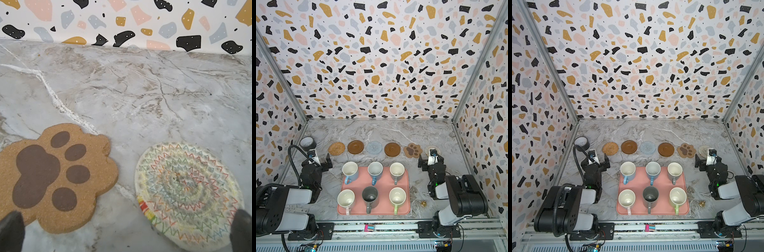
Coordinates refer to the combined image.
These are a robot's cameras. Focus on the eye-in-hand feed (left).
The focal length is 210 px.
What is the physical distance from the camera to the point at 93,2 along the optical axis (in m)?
0.422

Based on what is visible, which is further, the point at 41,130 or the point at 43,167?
the point at 41,130

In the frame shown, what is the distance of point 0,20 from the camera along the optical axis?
17.78 inches

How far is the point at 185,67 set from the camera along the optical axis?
39.5 cm

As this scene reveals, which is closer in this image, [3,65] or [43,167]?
[43,167]

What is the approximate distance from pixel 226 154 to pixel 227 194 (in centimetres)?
5.7

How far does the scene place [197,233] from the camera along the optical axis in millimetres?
191

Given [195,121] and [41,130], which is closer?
[41,130]

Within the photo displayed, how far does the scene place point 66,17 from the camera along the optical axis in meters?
0.444

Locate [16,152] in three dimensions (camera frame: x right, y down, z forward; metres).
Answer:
(-0.120, 0.025, 0.238)

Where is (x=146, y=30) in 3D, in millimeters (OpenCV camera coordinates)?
(46, -201, 456)

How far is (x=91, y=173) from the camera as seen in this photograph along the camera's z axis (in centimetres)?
22.5

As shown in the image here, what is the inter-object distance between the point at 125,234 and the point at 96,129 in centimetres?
12.0

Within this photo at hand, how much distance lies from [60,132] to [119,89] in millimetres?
120

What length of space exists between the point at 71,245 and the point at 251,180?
190mm

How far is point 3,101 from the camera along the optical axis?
0.979 ft

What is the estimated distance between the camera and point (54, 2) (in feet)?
1.391
